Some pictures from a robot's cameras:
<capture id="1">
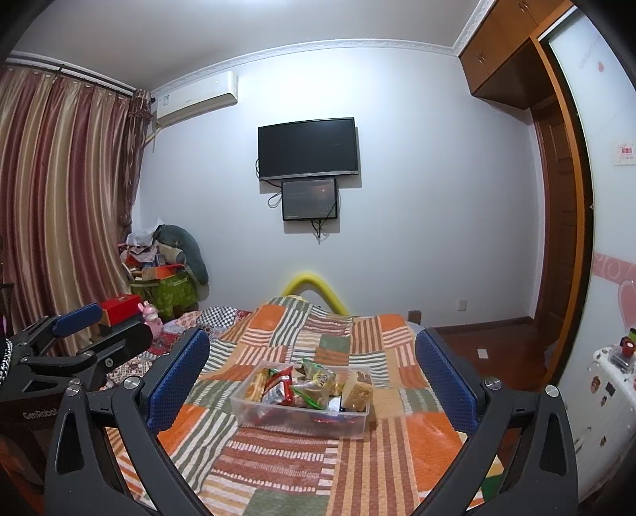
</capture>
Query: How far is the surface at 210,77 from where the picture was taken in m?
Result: 1.50
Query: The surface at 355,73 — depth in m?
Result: 1.48
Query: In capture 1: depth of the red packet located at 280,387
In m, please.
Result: 0.41
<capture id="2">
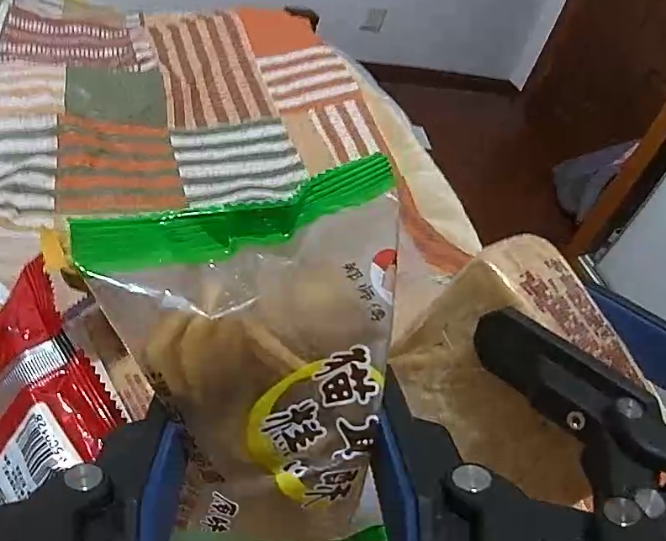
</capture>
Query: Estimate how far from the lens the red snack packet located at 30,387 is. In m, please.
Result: 0.12
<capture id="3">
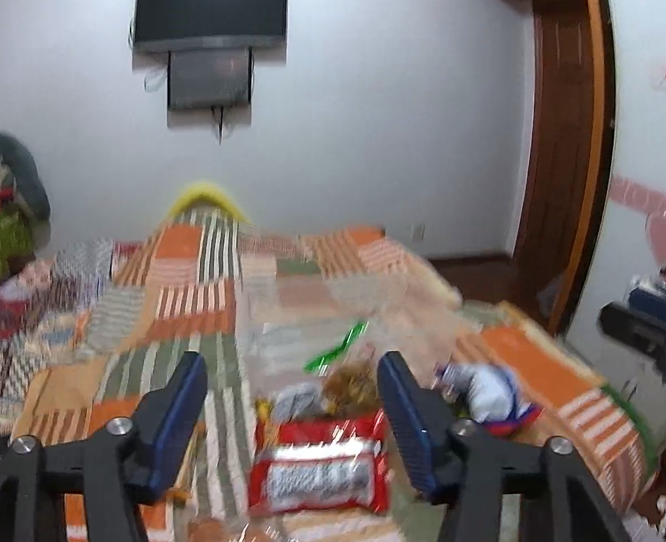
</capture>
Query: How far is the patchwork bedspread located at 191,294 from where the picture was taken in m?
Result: 0.70
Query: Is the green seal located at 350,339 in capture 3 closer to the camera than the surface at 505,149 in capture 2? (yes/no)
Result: Yes.
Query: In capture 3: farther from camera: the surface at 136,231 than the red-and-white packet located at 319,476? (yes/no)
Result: Yes.
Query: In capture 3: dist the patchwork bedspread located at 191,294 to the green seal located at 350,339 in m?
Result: 0.48
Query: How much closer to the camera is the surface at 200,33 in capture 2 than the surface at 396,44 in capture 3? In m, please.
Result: 1.00
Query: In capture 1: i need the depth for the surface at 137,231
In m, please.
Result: 1.74
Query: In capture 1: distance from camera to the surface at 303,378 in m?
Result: 0.42
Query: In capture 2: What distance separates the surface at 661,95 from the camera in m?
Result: 1.50
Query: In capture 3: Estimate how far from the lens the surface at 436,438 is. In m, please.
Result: 0.08
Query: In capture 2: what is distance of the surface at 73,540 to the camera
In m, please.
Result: 0.06
